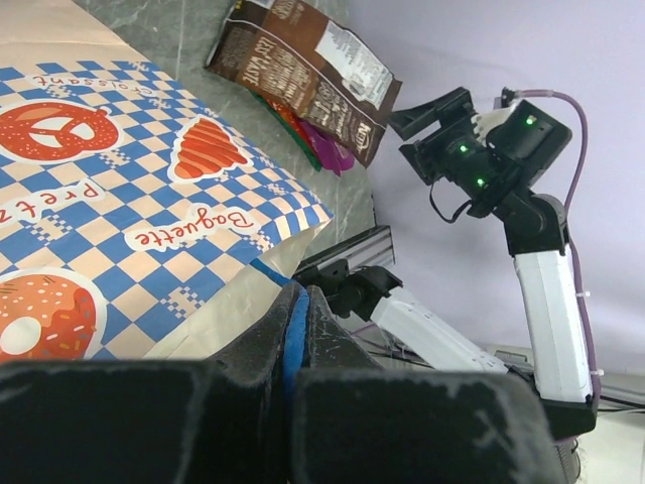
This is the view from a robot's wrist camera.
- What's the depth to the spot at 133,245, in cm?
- 16.8cm
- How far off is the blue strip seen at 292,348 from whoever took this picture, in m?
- 0.088m
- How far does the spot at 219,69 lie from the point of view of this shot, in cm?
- 51.3cm
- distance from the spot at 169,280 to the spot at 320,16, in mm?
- 536mm
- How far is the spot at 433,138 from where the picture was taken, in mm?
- 502mm
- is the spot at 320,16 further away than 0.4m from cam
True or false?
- true
